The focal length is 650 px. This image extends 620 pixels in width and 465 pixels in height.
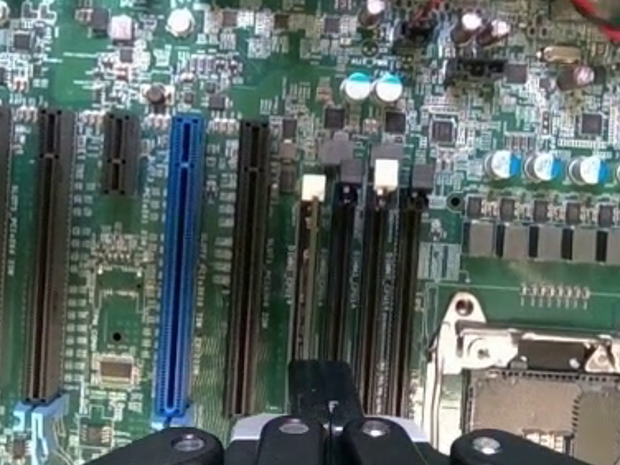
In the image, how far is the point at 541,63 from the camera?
0.665 feet

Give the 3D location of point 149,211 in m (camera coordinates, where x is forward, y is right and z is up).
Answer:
(0.201, -0.050, 0.006)

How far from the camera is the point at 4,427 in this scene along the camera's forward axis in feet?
0.67

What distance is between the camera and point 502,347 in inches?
8.04

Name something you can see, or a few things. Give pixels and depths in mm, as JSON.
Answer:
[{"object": "open processor socket", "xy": [551, 394], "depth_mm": 207}]

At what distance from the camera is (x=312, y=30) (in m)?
0.20

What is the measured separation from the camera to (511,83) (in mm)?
203

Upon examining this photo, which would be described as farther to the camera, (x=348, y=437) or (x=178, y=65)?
(x=178, y=65)

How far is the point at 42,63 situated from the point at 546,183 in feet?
0.53

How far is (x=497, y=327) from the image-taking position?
0.21 m

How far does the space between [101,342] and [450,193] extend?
0.390ft

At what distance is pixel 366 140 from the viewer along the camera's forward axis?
0.20 m

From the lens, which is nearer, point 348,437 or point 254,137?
point 348,437

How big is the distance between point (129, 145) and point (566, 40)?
13.8 cm

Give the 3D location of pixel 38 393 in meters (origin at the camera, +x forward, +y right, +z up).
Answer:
(0.194, -0.082, -0.049)

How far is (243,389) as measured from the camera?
0.656 ft
